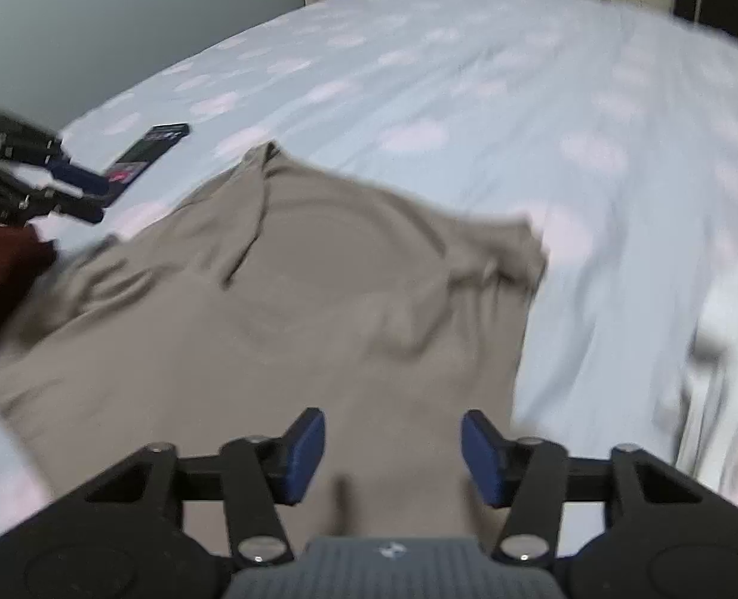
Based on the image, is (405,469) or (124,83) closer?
(405,469)

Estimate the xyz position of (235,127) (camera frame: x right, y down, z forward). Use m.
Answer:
(-0.164, -0.209, 0.502)

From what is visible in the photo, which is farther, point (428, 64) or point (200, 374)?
point (428, 64)

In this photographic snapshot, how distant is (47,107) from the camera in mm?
1175

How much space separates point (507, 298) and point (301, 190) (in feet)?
0.67

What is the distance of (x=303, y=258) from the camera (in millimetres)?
319

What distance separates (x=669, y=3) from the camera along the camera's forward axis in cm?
138.3

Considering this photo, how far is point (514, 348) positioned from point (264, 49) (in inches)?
31.08

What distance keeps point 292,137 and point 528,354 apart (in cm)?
34.0

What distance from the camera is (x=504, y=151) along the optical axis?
0.39 meters

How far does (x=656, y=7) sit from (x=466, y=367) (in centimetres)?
228.1

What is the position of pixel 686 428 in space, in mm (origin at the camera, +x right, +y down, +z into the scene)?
(158, 64, 176)

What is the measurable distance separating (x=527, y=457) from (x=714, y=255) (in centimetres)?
31.2

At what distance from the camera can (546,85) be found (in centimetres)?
49.4

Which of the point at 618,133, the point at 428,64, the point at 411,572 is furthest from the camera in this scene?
the point at 428,64

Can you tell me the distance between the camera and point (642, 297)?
26.4 centimetres

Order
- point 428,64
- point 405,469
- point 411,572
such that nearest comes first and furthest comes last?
point 411,572 → point 405,469 → point 428,64

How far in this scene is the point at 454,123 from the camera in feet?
1.44

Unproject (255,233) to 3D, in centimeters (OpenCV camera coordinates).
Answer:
(-8.9, -5.2, 34.3)

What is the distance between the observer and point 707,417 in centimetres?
16.0

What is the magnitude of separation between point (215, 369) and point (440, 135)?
1.014ft

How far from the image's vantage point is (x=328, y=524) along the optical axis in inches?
7.20
